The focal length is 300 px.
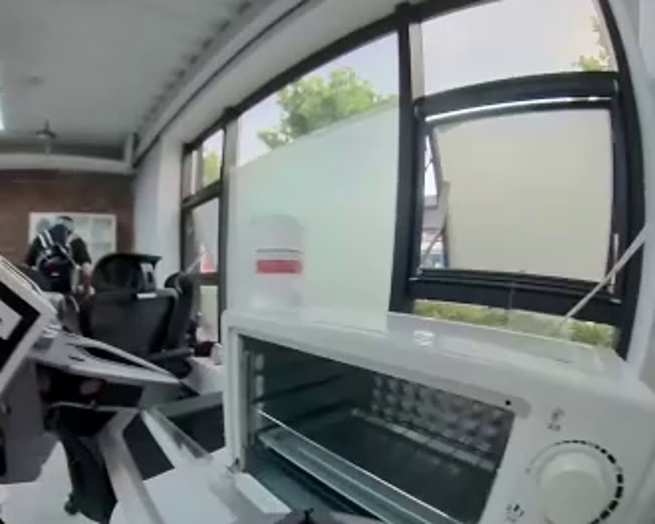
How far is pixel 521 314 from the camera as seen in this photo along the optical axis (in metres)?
1.104

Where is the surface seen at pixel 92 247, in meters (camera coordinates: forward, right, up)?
(3.115, -2.749, 0.351)

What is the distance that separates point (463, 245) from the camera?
137.6 cm

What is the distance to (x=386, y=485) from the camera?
270 mm

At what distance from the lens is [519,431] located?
13.6cm

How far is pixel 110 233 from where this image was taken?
3300mm

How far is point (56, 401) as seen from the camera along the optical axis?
14.5cm

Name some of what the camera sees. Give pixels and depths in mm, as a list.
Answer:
- oven [443, 427]: 398 mm

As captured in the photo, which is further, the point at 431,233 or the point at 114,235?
the point at 114,235

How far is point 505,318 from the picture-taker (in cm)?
114.9

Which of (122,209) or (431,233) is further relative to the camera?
(122,209)

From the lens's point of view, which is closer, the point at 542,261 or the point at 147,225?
the point at 542,261

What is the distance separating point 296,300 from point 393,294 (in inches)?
17.83

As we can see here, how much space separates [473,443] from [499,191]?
3.940 ft

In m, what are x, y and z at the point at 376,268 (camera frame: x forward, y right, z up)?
(1.560, 0.247, -0.031)

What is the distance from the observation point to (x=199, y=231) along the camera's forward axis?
3023 mm

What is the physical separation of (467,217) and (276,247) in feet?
2.830

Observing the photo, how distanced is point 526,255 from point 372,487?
1233mm
